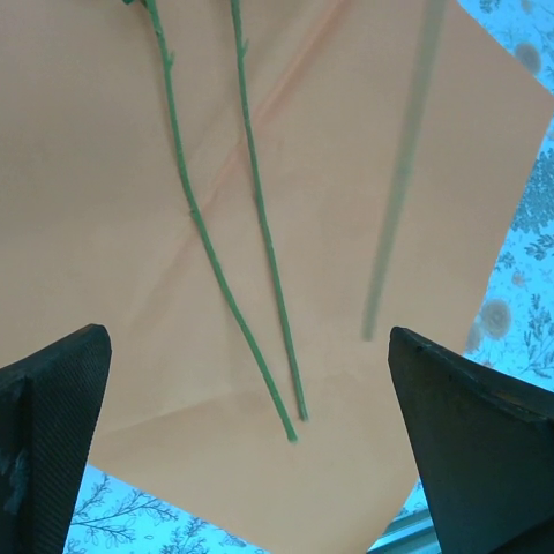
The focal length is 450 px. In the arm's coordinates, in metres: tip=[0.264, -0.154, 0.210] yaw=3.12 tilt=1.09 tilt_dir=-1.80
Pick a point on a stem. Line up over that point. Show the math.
Stem: pixel (167, 57)
Where the gripper would land: (154, 348)
Gap right in the picture ≈ 0.000 m
Gap up in the picture ≈ 0.229 m
Picture right, in the arm's axes = (cos(yaw), sin(yaw)) = (cos(3.12), sin(3.12)) = (-1.000, 0.022)
Picture up, in the arm's axes = (-sin(yaw), cos(yaw)) = (-0.022, -1.000)
Move = gap right × picture right + gap up × picture up = 0.000 × (-1.000, 0.022) + 0.229 × (-0.022, -1.000) = (-0.005, -0.229) m
Goal = tip + move = (0.264, -0.154) + (-0.005, -0.229) = (0.259, -0.383) m
Length of the move = √((-0.005)² + (-0.229)²) = 0.229 m
Already lined up (within 0.02 m)? 0.229 ≥ 0.02, so no
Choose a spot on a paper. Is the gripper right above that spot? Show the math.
Paper: pixel (34, 216)
Where the gripper would land: (154, 348)
Gap right in the picture ≈ -0.087 m
Gap up in the picture ≈ 0.090 m
Picture right, in the arm's axes = (cos(yaw), sin(yaw)) = (cos(3.12), sin(3.12)) = (-1.000, 0.022)
Picture up, in the arm's axes = (-sin(yaw), cos(yaw)) = (-0.022, -1.000)
Move = gap right × picture right + gap up × picture up = -0.087 × (-1.000, 0.022) + 0.090 × (-0.022, -1.000) = (0.085, -0.092) m
Goal = tip + move = (0.264, -0.154) + (0.085, -0.092) = (0.349, -0.246) m
Length of the move = √(0.085² + (-0.092)²) = 0.125 m
Lined up (within 0.02 m)? 0.125 ≥ 0.02, so no
